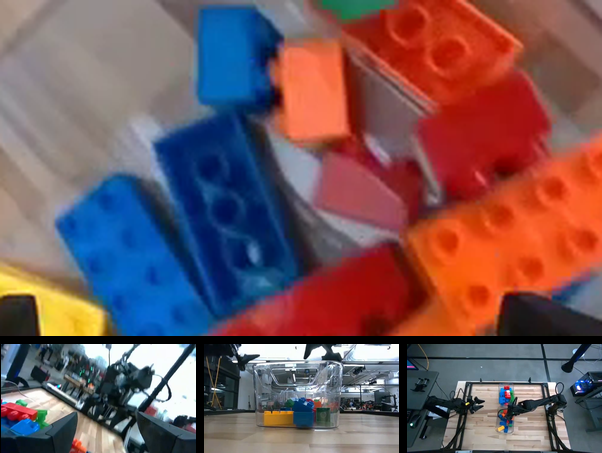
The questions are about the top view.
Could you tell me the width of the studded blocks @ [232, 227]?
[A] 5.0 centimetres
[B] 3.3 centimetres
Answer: B
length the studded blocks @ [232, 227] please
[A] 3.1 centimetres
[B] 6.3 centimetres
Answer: B
